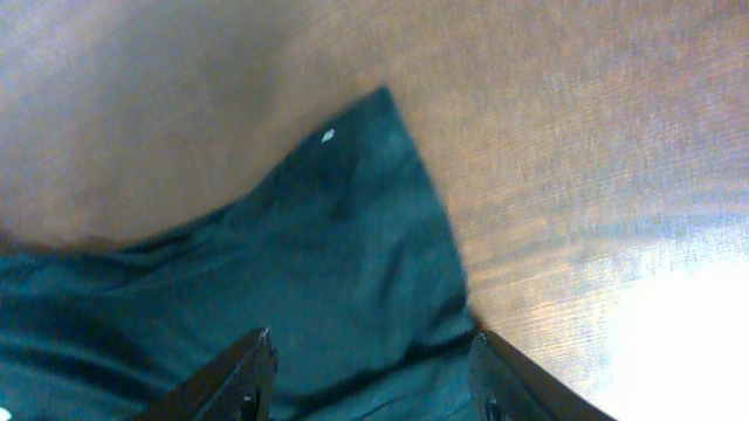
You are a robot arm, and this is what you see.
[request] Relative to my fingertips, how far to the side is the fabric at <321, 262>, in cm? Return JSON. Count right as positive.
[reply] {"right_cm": -3.2}
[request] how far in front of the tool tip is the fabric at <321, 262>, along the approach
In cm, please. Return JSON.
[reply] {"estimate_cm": 12.8}
